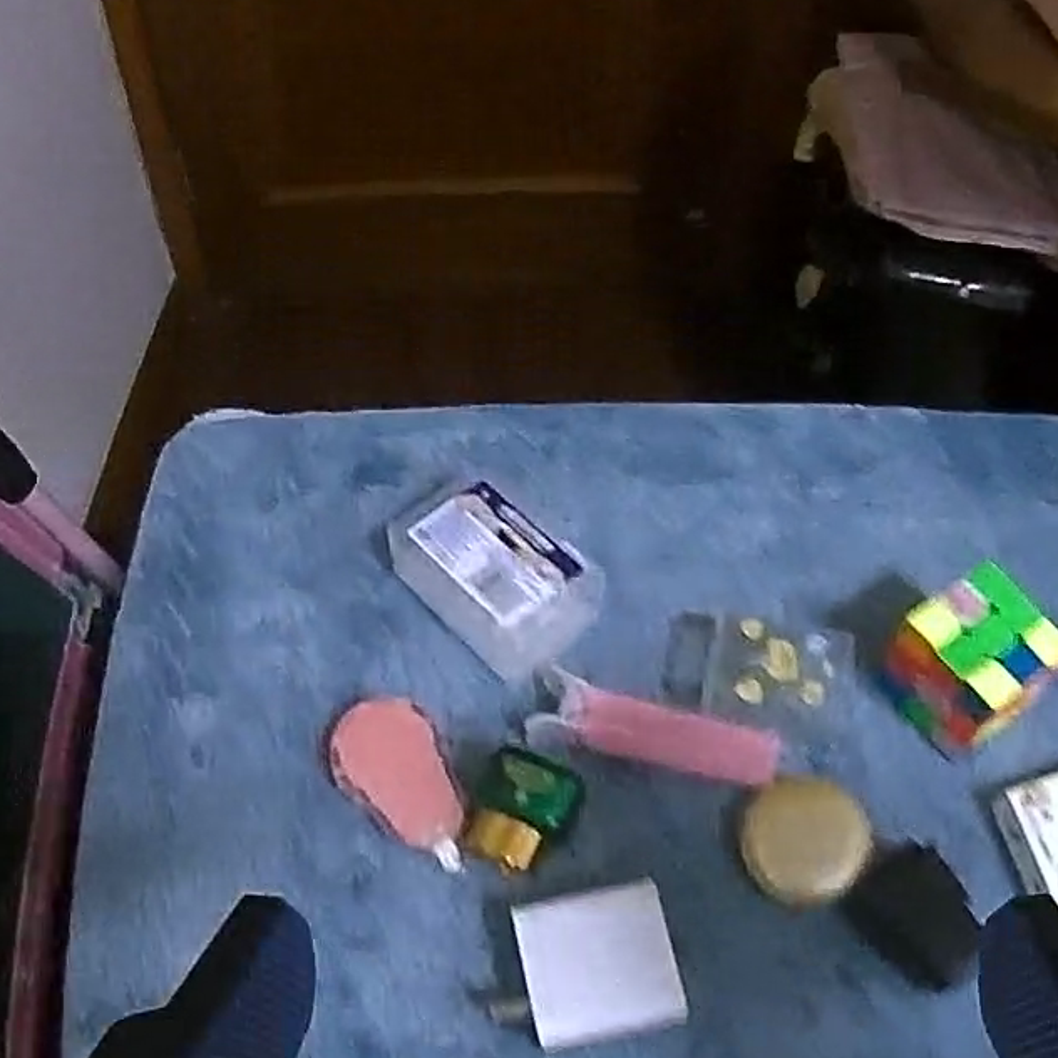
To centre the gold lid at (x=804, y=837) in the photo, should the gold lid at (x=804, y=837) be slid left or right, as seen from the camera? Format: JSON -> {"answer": "left"}
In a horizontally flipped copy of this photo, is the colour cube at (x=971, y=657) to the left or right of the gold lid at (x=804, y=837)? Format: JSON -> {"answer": "left"}
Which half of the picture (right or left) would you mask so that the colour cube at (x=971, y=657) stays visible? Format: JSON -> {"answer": "left"}
